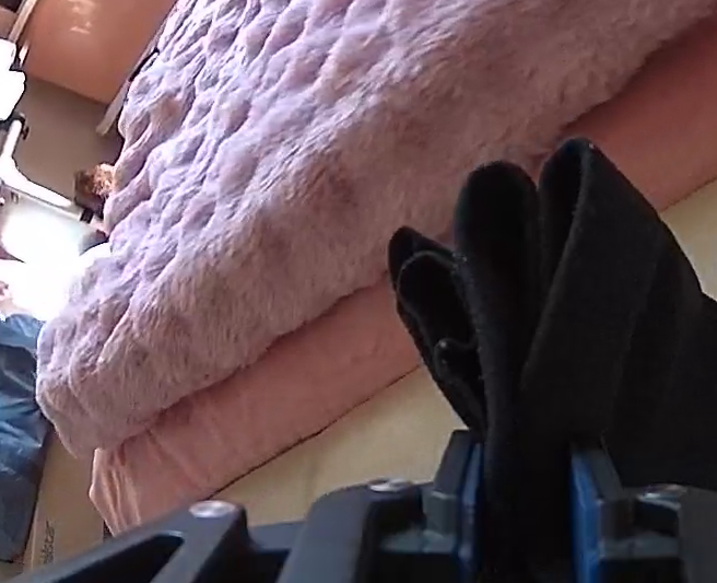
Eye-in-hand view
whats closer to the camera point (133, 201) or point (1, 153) point (133, 201)
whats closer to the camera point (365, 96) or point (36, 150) point (365, 96)
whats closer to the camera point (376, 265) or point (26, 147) point (376, 265)
